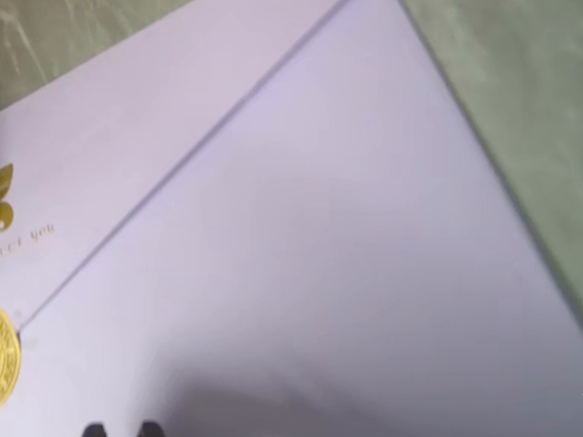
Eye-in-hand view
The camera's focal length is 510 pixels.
Prompt: Let me know the depth of point <308, 93>. (in centimetres)
Response: 11.2 cm

Prompt: Can you tell how far point <77, 1> is from the camera, in centimetres?
Response: 12.4 cm

Prompt: Measure point <77, 1> to point <184, 199>, straight line. (in centimetres)
Response: 6.3 cm

Prompt: If I'm looking through this camera, how far away is point <556, 227>, in centimetres?
Response: 10.8 cm

Prompt: Estimate the true distance between point <556, 227> and point <110, 108>. (in centimetres)
Response: 9.1 cm

Prompt: depth from camera for point <184, 199>
(in centimetres)
Response: 11.1 cm

Prompt: Quick one: depth of point <110, 108>, in centimetres?
Response: 11.8 cm

Prompt: Work out how far point <11, 83> is from the camera's viewpoint. (in centimetres)
Response: 12.5 cm

